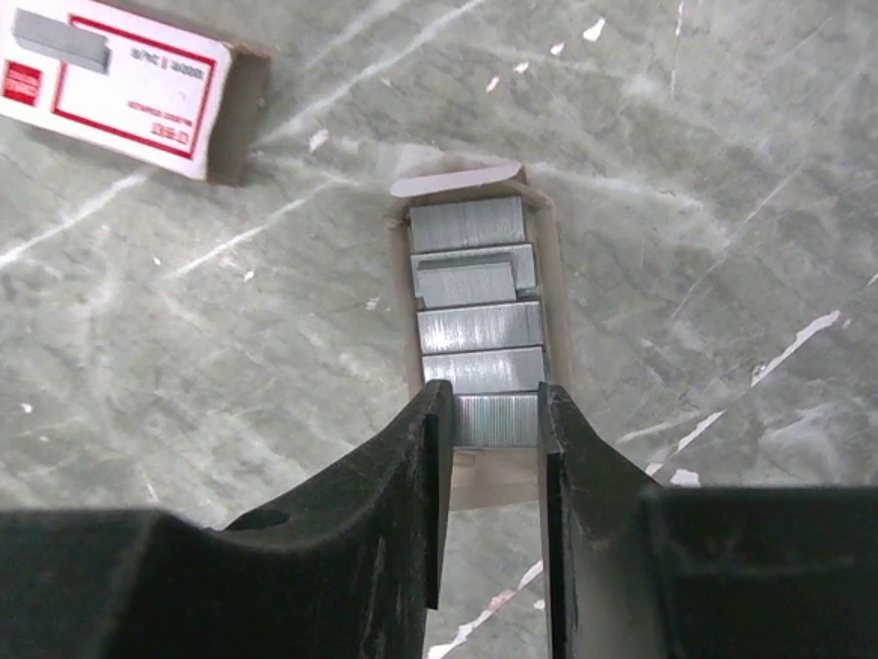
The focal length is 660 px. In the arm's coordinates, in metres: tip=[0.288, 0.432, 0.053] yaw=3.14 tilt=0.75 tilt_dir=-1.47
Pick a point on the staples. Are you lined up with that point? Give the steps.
Staples: pixel (480, 321)
Where the gripper would land if it went straight down: (516, 367)
Gap right in the picture: about -0.010 m
Gap up in the picture: about 0.013 m
Picture right, in the arm's axes = (cos(yaw), sin(yaw)) = (cos(3.14), sin(3.14)) = (-1.000, 0.002)
Picture up, in the arm's axes = (-sin(yaw), cos(yaw)) = (-0.002, -1.000)
Move = gap right * picture right + gap up * picture up = -0.010 * (-1.000, 0.002) + 0.013 * (-0.002, -1.000) = (0.010, -0.013) m
New position = tip + move = (0.288, 0.432) + (0.010, -0.013) = (0.298, 0.419) m
Length of the move = sqrt(0.010^2 + (-0.013)^2) = 0.016 m
Lined up (within 0.02 m)? 0.016 < 0.02, so yes
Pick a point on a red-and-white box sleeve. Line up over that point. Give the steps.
Red-and-white box sleeve: pixel (106, 77)
Where the gripper would land if it went straight down: (516, 367)
Gap right in the picture: about -0.109 m
Gap up in the picture: about 0.080 m
Picture right, in the arm's axes = (cos(yaw), sin(yaw)) = (cos(3.14), sin(3.14)) = (-1.000, 0.002)
Picture up, in the arm's axes = (-sin(yaw), cos(yaw)) = (-0.002, -1.000)
Move = gap right * picture right + gap up * picture up = -0.109 * (-1.000, 0.002) + 0.080 * (-0.002, -1.000) = (0.109, -0.080) m
New position = tip + move = (0.288, 0.432) + (0.109, -0.080) = (0.397, 0.352) m
Length of the move = sqrt(0.109^2 + (-0.080)^2) = 0.135 m
Lined up before moving (within 0.02 m)? 0.135 >= 0.02, so no
